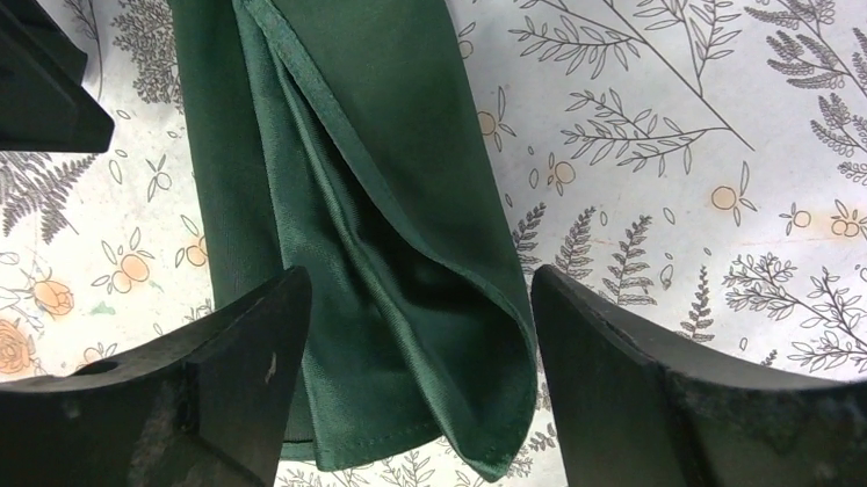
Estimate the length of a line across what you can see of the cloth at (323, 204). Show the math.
True size ≈ 10.4 cm
Opposite edges: (205, 226), (491, 175)
Size in pixels = √((491 − 205)² + (226 − 175)²) = 291 px
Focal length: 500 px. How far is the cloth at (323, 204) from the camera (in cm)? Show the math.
Distance from the camera = focal length × true size ÷ size in pixels = 500 × 10.4 ÷ 291 = 17.9 cm
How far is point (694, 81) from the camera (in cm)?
16.8
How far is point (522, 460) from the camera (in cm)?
20.9
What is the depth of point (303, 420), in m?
0.185
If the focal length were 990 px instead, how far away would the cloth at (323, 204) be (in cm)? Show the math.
Distance from the camera = focal length × true size ÷ size in pixels = 990 × 10.4 ÷ 291 = 35.4 cm
